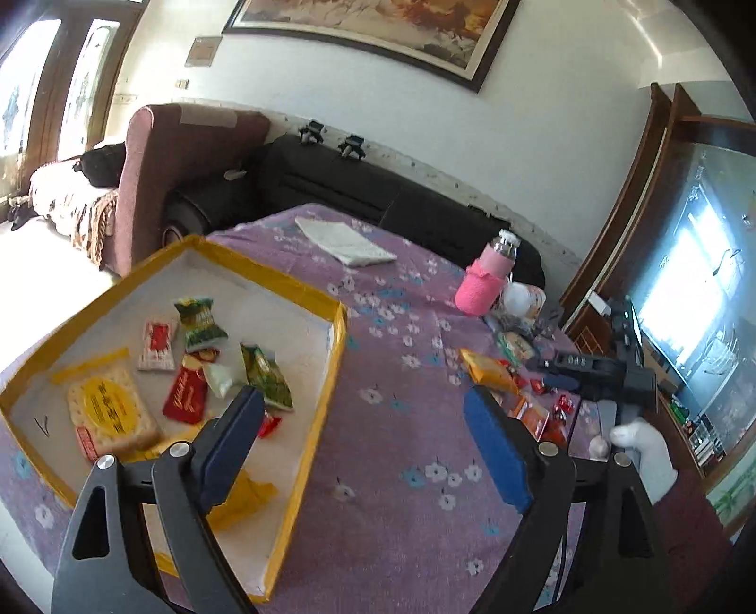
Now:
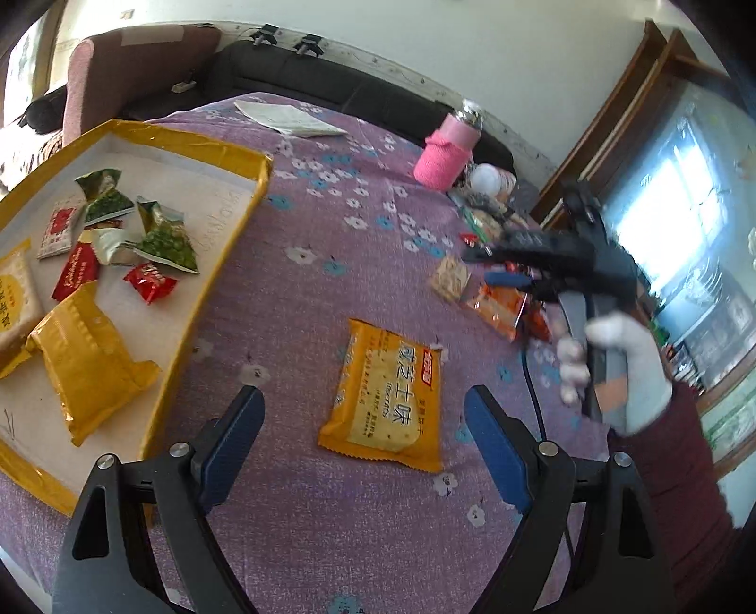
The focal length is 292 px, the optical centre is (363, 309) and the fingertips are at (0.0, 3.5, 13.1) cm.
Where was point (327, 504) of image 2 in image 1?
[393, 580]
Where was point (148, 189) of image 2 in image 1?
[235, 318]
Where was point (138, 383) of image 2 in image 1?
[260, 499]
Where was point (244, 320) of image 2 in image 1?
[331, 450]
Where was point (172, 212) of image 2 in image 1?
[266, 351]
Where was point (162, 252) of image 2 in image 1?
[268, 394]
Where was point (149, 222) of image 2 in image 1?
[252, 362]
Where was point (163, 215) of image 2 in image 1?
[266, 362]
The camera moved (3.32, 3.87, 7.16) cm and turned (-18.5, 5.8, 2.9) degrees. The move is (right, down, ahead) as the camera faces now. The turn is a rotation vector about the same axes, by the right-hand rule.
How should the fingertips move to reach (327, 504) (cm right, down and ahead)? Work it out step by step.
Match in image 1: (393, 580)
Lens distortion: too large to triangulate
Depth ≈ 13.2 cm
Right of the camera ≈ -2.0 cm
Down from the camera ≈ 10.6 cm
From the fingertips = (right, down, depth) − fingertips = (-2.0, 10.6, 13.2) − (0.0, 3.5, 13.1) = (-2.0, 7.1, 0.1) cm
Would the fingertips close on that exact spot? no
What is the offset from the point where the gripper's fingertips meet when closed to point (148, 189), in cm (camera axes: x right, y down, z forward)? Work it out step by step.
Match in image 1: (235, 318)
Lens distortion: too large to triangulate
Depth ≈ 20.4 cm
Right of the camera ≈ -20.6 cm
Down from the camera ≈ -11.5 cm
From the fingertips = (right, down, depth) − fingertips = (-20.6, -11.5, 20.4) − (0.0, 3.5, 13.1) = (-20.6, -15.0, 7.3) cm
Would the fingertips close on that exact spot? no
